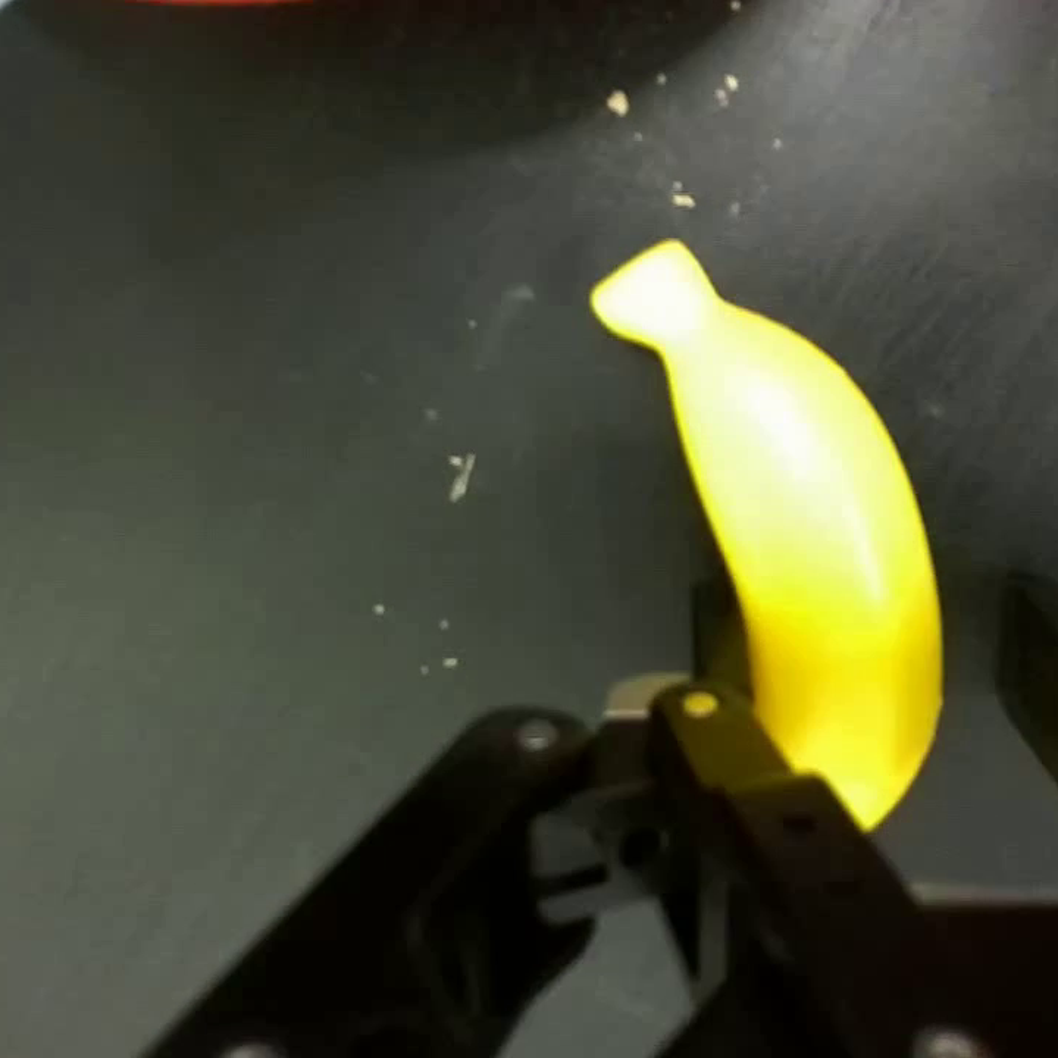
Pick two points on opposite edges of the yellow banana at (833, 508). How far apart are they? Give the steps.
Physical size ≈ 2.8 cm
Edge pixels: (720, 554), (908, 478)
Apparent size = √((908 - 720)² + (554 - 478)²) = 203 px
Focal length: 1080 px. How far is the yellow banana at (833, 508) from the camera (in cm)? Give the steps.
Depth = focal length · physical size / apparent size = 1080 · 2.8 / 203 = 14.9 cm
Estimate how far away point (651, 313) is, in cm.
15.6
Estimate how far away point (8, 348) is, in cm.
18.2
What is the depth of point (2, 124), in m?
0.171
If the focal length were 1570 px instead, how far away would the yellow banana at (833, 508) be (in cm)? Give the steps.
Depth = focal length · physical size / apparent size = 1570 · 2.8 / 203 = 21.7 cm
